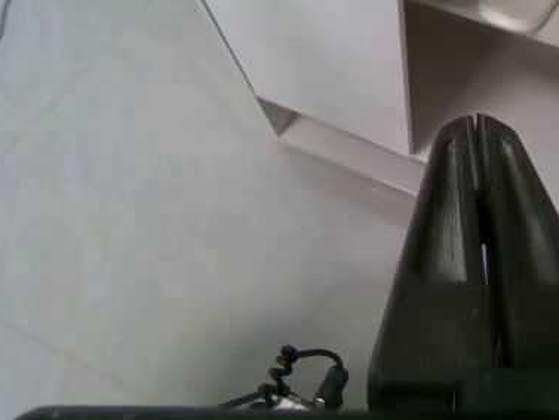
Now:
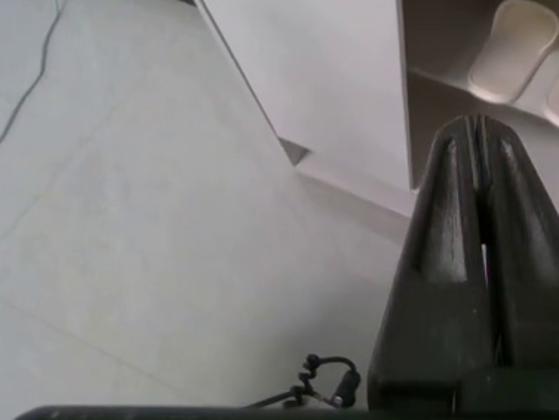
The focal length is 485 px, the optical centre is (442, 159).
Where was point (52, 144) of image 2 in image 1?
[7, 114]
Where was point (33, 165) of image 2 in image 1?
out of view
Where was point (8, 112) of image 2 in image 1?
out of view
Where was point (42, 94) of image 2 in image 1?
out of view
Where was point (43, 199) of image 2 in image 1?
out of view
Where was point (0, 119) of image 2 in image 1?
out of view
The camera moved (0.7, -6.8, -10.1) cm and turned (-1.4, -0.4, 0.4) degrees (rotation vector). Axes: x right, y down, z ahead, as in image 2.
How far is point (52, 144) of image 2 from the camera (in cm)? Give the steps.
Same point in image 1: (7, 114)
Lens distortion: too large to triangulate
Depth ≈ 98.5 cm
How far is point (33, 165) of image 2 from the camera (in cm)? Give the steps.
Same point in image 1: out of view, so can't triangulate
Depth ≈ 98.8 cm
